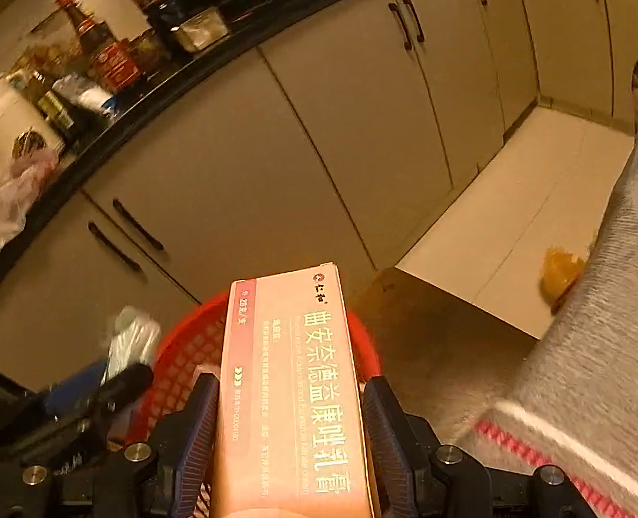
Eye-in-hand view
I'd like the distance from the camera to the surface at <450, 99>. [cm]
about 93.4 cm

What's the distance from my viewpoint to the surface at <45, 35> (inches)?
about 25.2 in

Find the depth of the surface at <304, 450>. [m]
about 0.093 m

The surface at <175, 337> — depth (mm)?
about 285 mm

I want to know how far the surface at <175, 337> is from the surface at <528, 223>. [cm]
about 107.1 cm

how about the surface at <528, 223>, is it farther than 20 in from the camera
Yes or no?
yes

